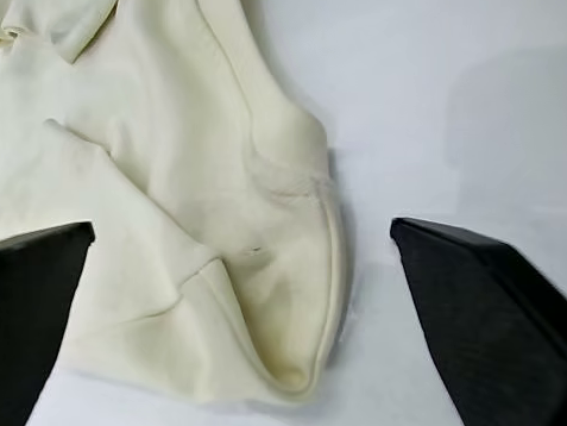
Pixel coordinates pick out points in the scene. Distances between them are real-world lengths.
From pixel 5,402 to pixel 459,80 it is 14.7 cm.
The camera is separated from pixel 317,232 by 10.8 cm.
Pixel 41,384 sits 7.3 cm from the camera.
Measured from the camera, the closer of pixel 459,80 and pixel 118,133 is pixel 459,80.
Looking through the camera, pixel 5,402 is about 6.2 cm away.
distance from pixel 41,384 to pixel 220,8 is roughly 16.1 cm
